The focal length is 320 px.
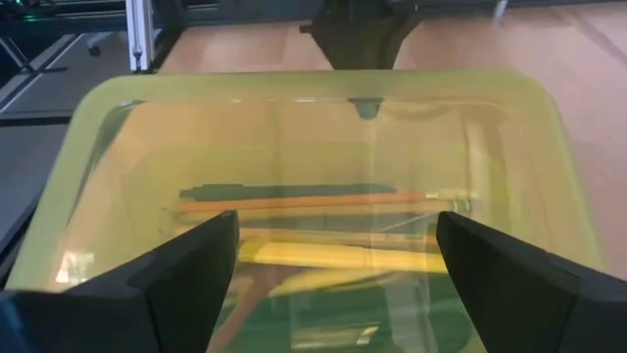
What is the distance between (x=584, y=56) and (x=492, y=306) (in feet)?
1.191

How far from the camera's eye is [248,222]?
0.187 meters

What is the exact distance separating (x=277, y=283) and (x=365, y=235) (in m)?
0.057

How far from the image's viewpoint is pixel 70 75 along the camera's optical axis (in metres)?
1.918

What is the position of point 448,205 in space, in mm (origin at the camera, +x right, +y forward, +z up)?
(84, 198, -18)

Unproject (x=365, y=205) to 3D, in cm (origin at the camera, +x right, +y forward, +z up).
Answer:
(3.2, 19.5, -1.8)

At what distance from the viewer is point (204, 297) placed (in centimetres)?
7.9

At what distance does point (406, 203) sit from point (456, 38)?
0.259m

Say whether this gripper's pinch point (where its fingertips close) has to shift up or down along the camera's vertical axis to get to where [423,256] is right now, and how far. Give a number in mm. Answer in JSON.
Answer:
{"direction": "down", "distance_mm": 27}

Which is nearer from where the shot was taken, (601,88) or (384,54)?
(384,54)

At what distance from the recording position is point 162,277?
6.3 centimetres

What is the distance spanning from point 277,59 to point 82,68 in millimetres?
2220

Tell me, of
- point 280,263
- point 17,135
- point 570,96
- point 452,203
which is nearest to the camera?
point 280,263

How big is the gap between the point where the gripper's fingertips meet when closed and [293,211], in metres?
0.086

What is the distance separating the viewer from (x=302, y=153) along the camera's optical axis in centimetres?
20.8

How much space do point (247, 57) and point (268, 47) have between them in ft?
0.100

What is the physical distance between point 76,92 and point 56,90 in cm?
14.7

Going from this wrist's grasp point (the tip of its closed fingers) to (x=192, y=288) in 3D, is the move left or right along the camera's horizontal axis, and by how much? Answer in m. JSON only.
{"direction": "left", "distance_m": 0.038}

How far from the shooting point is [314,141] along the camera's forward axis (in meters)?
0.212

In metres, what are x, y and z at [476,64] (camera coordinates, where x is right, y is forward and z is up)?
(0.166, 0.321, 0.114)

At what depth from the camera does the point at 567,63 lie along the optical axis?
1.023 feet

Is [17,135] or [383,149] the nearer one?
[383,149]

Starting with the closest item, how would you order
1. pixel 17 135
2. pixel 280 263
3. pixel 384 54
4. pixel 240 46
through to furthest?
pixel 280 263 < pixel 384 54 < pixel 240 46 < pixel 17 135

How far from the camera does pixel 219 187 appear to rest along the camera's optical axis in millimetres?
197

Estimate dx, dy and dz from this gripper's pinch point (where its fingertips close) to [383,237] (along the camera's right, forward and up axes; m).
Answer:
(0.030, 0.076, -0.018)

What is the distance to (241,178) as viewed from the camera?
20.0 cm
